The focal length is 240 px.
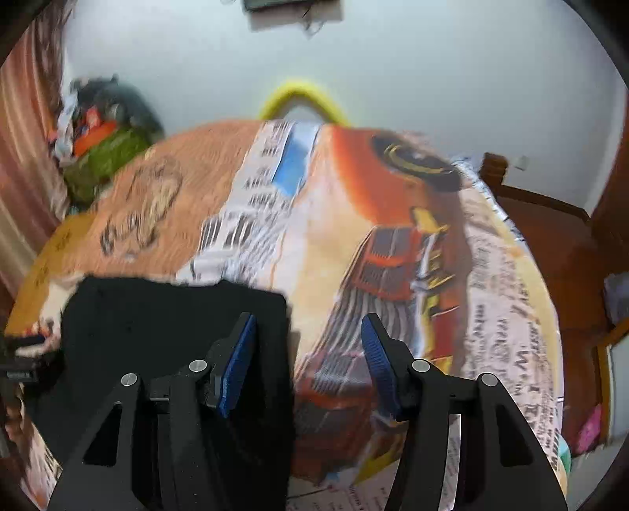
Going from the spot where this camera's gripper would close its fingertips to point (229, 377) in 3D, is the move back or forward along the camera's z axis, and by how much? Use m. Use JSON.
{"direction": "back", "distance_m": 0.057}

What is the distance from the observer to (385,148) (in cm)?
34.8

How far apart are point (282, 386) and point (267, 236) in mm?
137

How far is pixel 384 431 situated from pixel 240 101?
1.321 metres

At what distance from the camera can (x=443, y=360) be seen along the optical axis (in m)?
0.135

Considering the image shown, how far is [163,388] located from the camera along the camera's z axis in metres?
0.063

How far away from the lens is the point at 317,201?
1.028ft

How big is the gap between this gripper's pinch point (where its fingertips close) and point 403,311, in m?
0.083

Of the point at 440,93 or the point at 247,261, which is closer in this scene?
the point at 247,261

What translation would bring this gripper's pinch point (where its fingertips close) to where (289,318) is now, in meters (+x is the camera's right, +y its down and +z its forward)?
(-0.013, -0.001, 0.021)

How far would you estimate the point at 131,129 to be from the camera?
0.988 m

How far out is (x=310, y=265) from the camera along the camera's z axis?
0.614 feet

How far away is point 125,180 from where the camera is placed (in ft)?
1.418

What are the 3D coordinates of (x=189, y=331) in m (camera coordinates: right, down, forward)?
(-0.076, 0.045, 0.138)

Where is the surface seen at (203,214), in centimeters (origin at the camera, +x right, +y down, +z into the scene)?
(-14.6, -6.5, 31.2)

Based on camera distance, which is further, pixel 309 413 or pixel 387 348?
pixel 309 413

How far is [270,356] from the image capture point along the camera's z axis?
0.127 meters

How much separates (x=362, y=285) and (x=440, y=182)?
225 millimetres

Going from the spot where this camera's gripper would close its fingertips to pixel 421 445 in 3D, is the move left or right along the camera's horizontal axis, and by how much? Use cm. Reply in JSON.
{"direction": "right", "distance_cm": 2.8}

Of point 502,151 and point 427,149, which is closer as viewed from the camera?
point 427,149

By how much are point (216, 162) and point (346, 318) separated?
373 millimetres

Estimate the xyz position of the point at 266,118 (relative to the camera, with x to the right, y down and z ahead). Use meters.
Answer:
(-0.208, -0.719, 1.054)

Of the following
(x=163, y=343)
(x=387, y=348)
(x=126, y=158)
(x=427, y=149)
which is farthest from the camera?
(x=126, y=158)

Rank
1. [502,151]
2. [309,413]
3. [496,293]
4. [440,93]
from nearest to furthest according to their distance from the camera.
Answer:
[309,413], [496,293], [440,93], [502,151]

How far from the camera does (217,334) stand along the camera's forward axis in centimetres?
13.5

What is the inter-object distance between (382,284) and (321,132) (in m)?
0.312

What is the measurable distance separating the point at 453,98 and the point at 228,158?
1.059 meters
